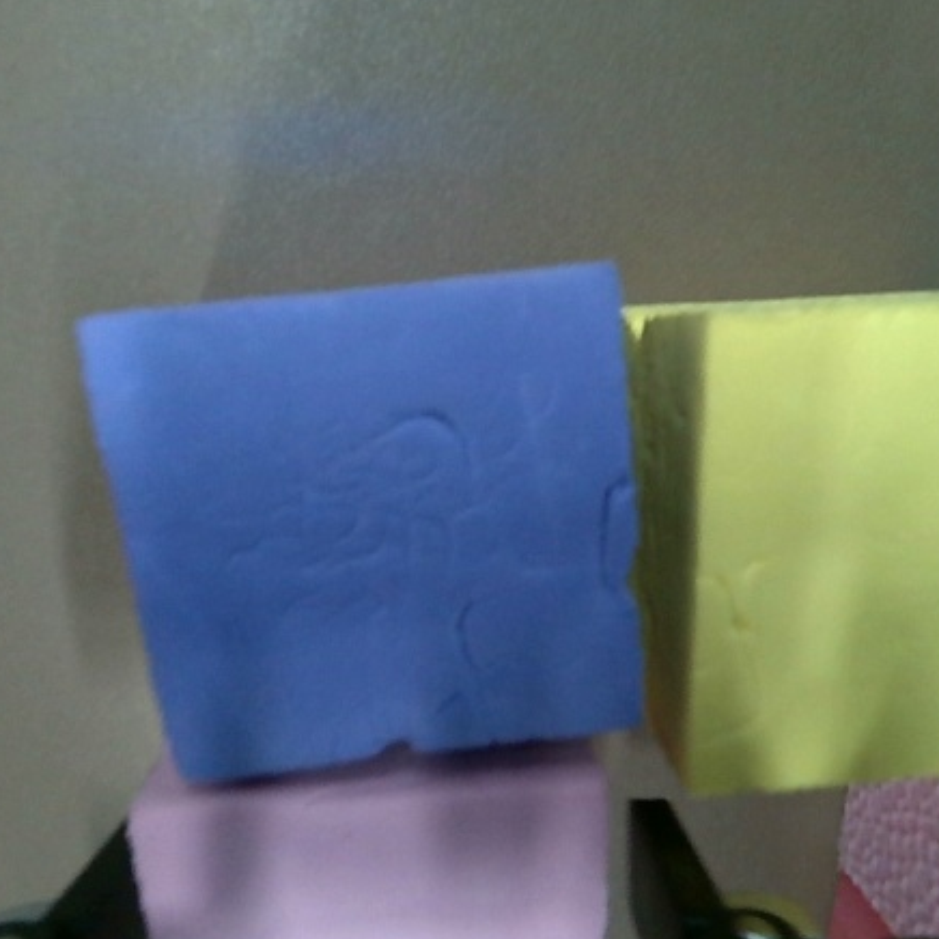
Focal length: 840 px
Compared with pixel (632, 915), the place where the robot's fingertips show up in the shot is higher.
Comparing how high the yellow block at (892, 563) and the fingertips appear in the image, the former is higher.
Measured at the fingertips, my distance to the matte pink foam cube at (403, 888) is 5.7 centimeters.
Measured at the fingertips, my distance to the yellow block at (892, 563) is 10.5 centimeters.
